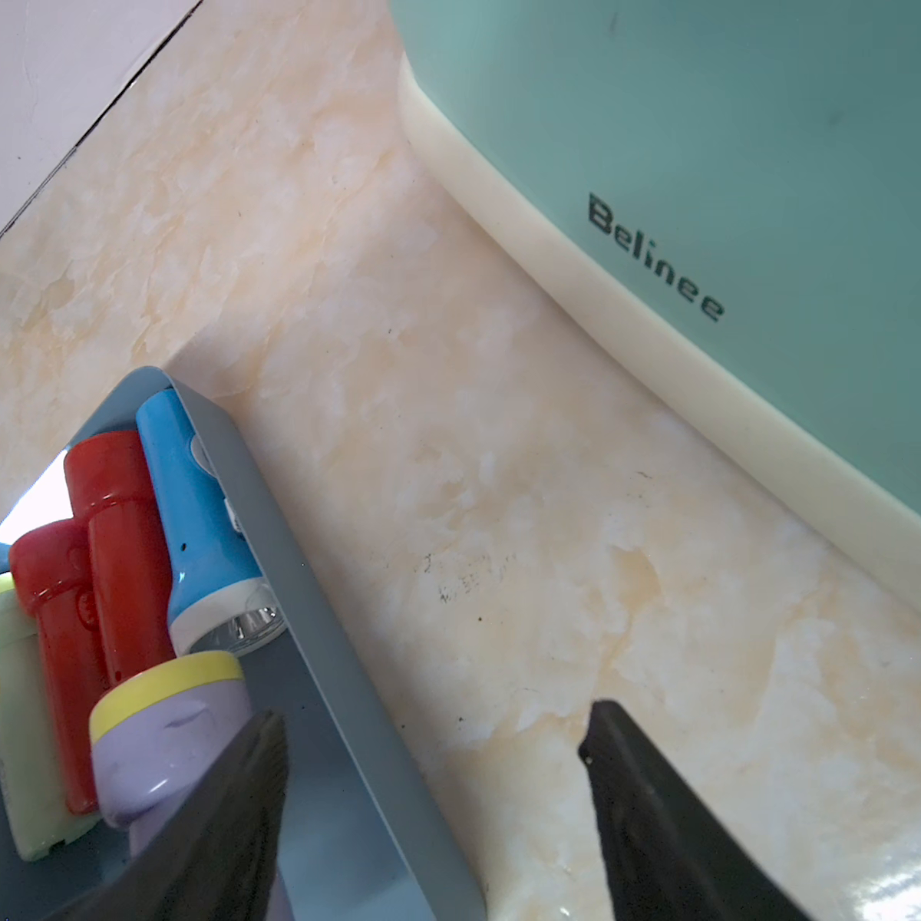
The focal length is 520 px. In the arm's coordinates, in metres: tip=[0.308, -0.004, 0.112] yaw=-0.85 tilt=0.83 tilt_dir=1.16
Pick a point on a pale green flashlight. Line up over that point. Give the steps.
Pale green flashlight: at (12, 741)
Spot straight below the gripper: (561, 670)
Offset right in the image ≈ -0.247 m
Offset up in the image ≈ -0.041 m
Image right, in the arm's axes = (cos(yaw), sin(yaw)) = (cos(-0.85), sin(-0.85)) = (0.660, -0.751)
Image up, in the arm's axes = (-sin(yaw), cos(yaw)) = (0.751, 0.660)
Move = offset right × image right + offset up × image up = -0.247 × (0.660, -0.751) + (-0.041) × (0.751, 0.660) = (-0.194, 0.158) m
New position = tip + move = (0.308, -0.004) + (-0.194, 0.158) = (0.114, 0.154) m
Distance to move = √((-0.194)² + 0.158²) = 0.250 m
Already lined up (within 0.02 m)? 0.250 ≥ 0.02, so no
